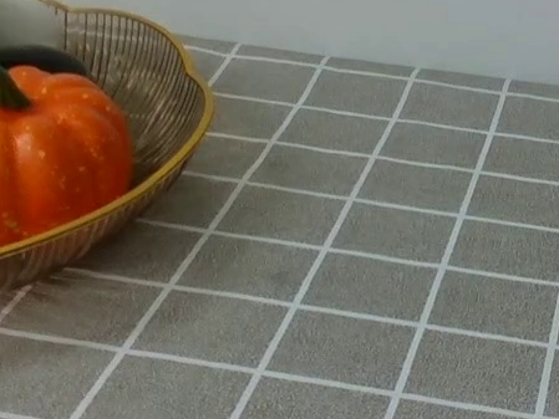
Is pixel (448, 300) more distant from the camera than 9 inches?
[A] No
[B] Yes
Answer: B
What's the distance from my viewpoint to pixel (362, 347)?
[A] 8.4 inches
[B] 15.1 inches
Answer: B
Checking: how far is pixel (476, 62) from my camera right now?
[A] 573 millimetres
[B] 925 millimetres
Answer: A
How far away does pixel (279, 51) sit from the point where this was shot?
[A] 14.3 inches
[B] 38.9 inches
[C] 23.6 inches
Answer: C
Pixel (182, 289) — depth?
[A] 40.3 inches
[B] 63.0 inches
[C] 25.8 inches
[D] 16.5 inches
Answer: D
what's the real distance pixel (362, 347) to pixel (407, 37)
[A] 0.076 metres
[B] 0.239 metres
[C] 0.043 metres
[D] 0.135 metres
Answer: B
